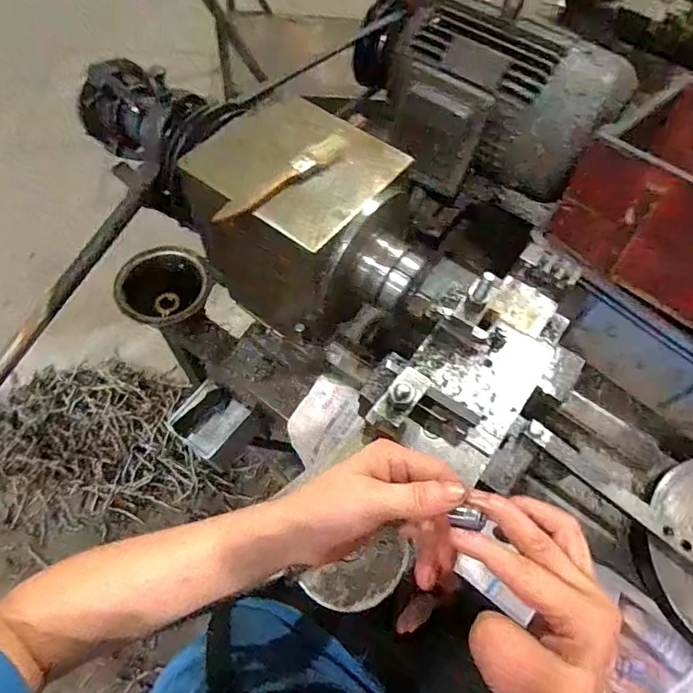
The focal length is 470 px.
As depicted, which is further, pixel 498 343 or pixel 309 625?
pixel 309 625

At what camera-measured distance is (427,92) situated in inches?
23.15

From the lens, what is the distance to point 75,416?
3.987ft

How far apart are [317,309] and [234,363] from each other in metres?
0.25

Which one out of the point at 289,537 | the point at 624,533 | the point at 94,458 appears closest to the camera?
the point at 289,537

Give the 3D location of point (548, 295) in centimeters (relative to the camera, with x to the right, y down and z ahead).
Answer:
(24.2, -6.2, 55.9)

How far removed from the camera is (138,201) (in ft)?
1.73

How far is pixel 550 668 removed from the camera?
0.23 m

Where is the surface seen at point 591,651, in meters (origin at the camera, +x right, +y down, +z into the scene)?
(0.121, 0.150, 0.229)

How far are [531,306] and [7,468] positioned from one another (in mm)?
1365

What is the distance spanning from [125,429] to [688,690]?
119.9cm

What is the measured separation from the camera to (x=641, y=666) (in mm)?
492

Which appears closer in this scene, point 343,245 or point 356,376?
point 343,245

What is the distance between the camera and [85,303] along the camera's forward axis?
1.33m

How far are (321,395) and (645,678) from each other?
47.2cm

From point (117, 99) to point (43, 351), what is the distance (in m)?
0.97

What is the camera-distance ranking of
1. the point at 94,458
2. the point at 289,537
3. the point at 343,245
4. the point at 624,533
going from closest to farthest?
the point at 289,537 → the point at 343,245 → the point at 624,533 → the point at 94,458

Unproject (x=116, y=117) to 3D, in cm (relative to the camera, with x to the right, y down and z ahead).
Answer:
(-27.9, -27.7, 56.4)

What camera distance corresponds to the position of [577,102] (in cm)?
56.4

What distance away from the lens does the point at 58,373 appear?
132.1 cm

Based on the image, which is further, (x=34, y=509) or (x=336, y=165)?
(x=34, y=509)

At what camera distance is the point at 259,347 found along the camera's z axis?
0.69 m

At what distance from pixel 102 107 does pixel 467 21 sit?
47.8 cm
